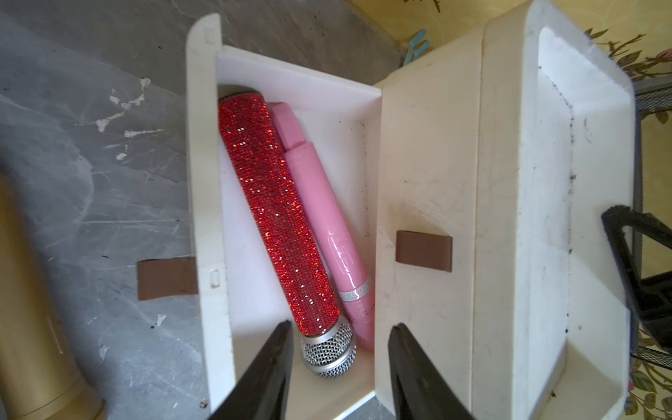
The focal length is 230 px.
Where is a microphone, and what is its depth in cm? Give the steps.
Position in the image: (248, 133)
Endpoints: (236, 94), (339, 375)
Apparent span = sqrt((339 - 236)**2 + (375 - 94)**2) = 299 px
True span ~ 22.1 cm
Distance from the camera = focal length * true span / apparent span = 230 * 22.1 / 299 = 17.0 cm
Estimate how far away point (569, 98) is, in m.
0.195
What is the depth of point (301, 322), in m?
0.197
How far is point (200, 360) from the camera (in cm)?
25.2
